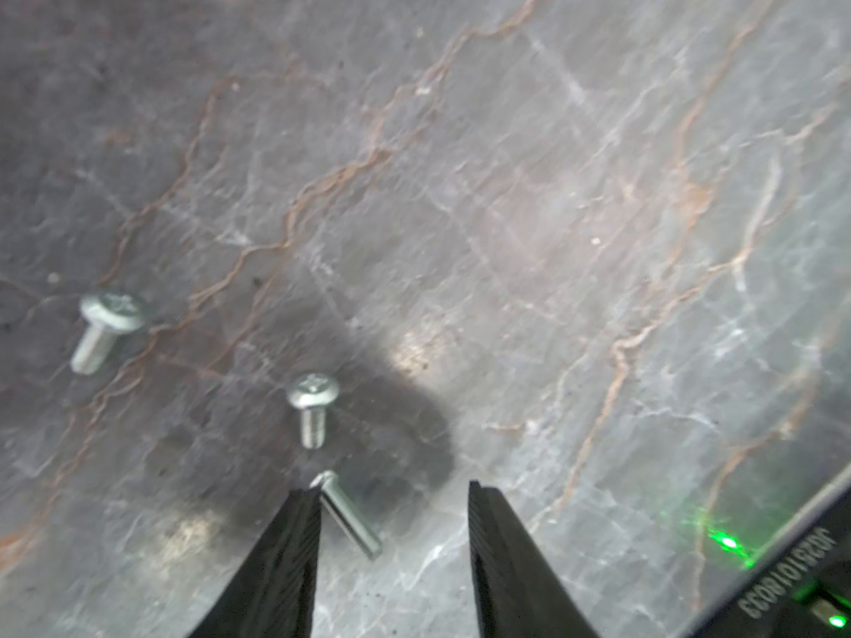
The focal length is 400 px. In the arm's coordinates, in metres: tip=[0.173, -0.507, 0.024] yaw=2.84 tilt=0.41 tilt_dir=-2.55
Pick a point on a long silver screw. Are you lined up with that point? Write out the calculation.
Long silver screw: at (348, 514)
Spot straight below the gripper: (377, 490)
Gap right in the picture ≈ -0.008 m
Gap up in the picture ≈ -0.006 m
Picture right, in the arm's axes = (cos(yaw), sin(yaw)) = (cos(2.84), sin(2.84)) = (-0.955, 0.297)
Picture up, in the arm's axes = (-sin(yaw), cos(yaw)) = (-0.297, -0.955)
Move = gap right × picture right + gap up × picture up = -0.008 × (-0.955, 0.297) + (-0.006) × (-0.297, -0.955) = (0.009, 0.003) m
Goal = tip + move = (0.173, -0.507) + (0.009, 0.003) = (0.182, -0.504) m
Length of the move = √(0.009² + 0.003²) = 0.009 m
Lined up (within 0.02 m)? 0.009 < 0.02, so yes
